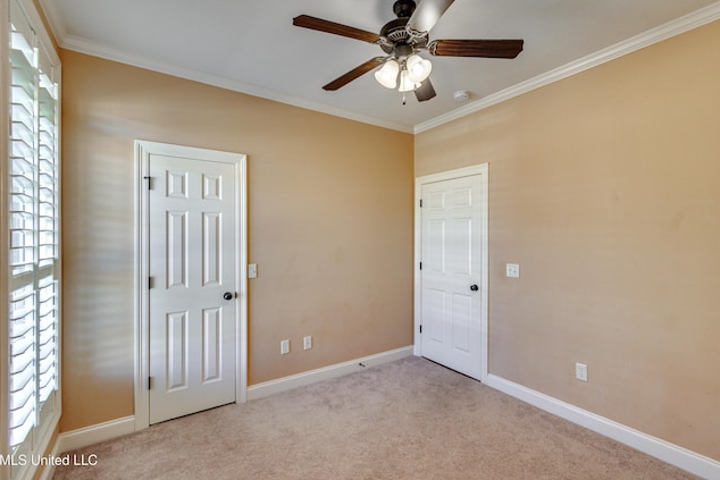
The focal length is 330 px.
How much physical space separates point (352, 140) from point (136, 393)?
2.81 m

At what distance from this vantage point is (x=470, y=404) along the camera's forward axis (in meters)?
2.74

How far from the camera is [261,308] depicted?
2.89 metres

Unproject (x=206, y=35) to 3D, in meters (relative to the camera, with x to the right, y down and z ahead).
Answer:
(-0.98, -1.30, 2.12)

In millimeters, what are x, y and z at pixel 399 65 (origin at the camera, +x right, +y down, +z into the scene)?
(212, -943, 1793)

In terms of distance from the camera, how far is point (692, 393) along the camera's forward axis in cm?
196

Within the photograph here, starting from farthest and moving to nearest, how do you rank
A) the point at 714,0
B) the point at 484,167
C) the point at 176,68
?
the point at 484,167, the point at 176,68, the point at 714,0

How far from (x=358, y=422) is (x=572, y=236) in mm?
2126

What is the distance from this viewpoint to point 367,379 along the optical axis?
10.6 feet

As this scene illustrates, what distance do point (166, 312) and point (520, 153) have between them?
10.2 ft

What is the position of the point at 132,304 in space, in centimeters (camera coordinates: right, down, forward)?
(-160, 45, 234)

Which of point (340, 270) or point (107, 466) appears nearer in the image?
point (107, 466)

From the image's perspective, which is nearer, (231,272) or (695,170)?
(695,170)

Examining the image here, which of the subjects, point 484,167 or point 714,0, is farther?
point 484,167

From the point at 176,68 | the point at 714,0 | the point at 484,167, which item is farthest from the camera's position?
the point at 484,167

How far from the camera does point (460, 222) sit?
3322 mm

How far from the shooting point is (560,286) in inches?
101

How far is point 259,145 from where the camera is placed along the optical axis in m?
2.88

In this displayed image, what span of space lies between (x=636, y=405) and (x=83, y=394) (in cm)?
364

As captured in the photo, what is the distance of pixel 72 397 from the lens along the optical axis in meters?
2.17

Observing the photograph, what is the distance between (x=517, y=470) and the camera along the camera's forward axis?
6.47ft

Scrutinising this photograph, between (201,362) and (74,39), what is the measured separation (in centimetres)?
237

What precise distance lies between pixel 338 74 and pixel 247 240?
1527 millimetres
